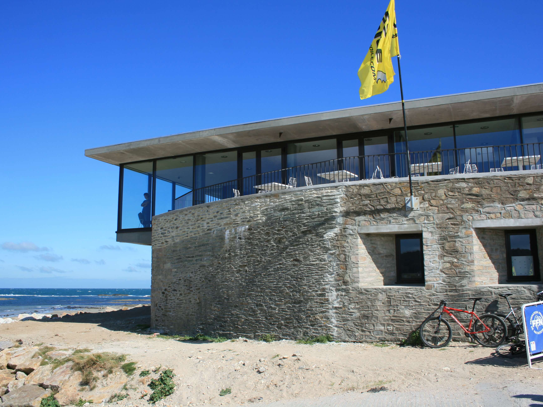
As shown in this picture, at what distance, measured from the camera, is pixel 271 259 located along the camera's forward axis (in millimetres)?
11376

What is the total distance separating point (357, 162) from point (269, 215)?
3.45m

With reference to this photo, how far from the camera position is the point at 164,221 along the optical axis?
14.6m

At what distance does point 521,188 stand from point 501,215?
27.5 inches

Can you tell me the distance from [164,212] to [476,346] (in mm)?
10141

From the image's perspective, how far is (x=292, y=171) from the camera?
46.2 ft

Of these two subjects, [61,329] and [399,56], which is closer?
[399,56]

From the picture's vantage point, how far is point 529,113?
40.3ft

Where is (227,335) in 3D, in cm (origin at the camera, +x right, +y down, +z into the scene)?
(-111, 337, 1169)

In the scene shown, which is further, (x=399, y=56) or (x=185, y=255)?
(x=185, y=255)

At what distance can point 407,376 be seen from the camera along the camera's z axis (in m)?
7.50

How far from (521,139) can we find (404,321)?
6.22m

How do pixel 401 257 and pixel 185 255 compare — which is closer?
pixel 401 257

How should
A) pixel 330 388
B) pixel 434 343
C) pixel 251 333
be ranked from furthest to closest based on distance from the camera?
pixel 251 333, pixel 434 343, pixel 330 388

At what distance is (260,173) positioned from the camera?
1499cm

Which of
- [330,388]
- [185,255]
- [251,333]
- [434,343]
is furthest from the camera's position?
[185,255]

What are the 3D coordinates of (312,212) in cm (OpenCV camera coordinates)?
(98, 23, 1100)

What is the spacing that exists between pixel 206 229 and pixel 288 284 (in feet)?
10.9

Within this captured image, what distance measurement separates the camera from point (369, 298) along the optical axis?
1003 cm

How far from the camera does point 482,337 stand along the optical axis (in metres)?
8.99

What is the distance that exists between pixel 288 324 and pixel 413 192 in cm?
416

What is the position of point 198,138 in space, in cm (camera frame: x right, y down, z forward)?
(-232, -205, 1448)

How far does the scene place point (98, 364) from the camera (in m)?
10.1
